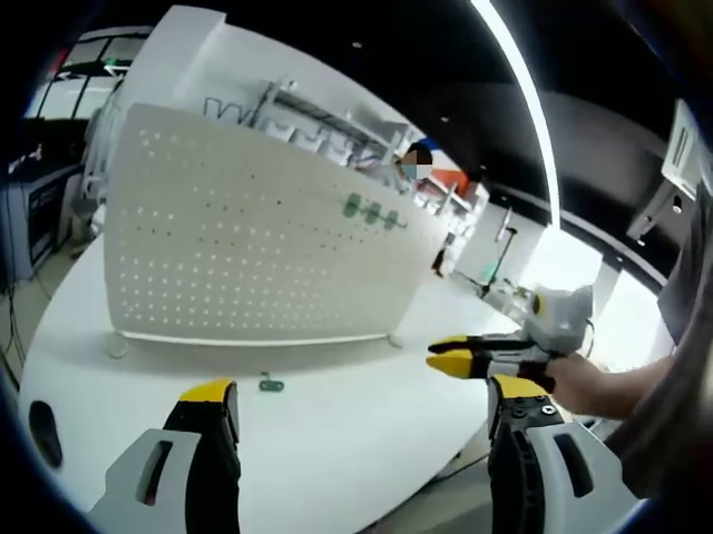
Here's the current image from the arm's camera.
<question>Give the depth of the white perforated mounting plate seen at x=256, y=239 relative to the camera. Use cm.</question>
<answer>The depth is 33.5 cm.</answer>
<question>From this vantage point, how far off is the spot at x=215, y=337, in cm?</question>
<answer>The depth is 36.6 cm.</answer>
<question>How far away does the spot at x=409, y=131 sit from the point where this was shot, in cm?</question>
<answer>257.6 cm, roughly.</answer>
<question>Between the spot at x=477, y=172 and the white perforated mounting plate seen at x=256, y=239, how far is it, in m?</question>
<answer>Around 4.789 m.</answer>
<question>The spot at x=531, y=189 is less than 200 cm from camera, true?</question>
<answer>No</answer>
